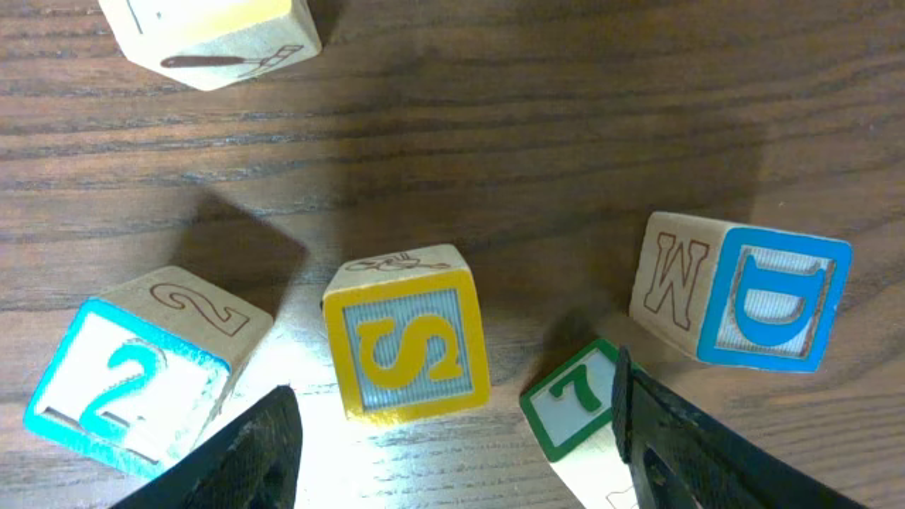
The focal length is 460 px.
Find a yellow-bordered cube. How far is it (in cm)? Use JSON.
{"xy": [400, 297], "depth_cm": 8.8}
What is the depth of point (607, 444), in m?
0.098
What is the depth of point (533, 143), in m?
0.116
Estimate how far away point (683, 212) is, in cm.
12.3
